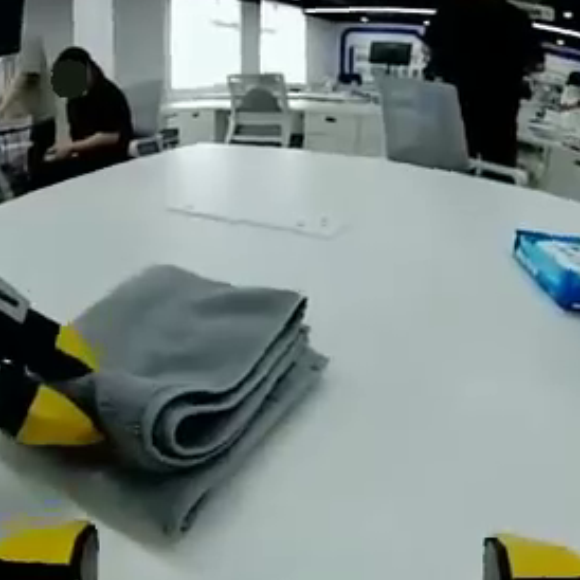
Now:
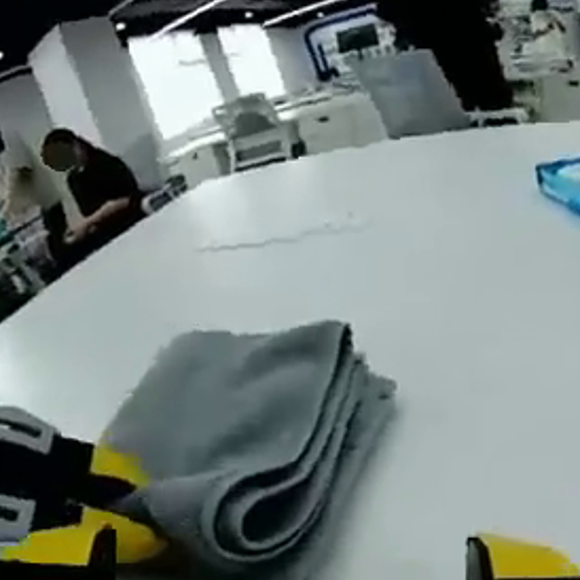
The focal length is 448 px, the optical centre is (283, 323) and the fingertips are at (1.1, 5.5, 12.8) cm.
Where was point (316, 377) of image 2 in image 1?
[266, 330]
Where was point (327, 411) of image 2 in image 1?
[265, 360]
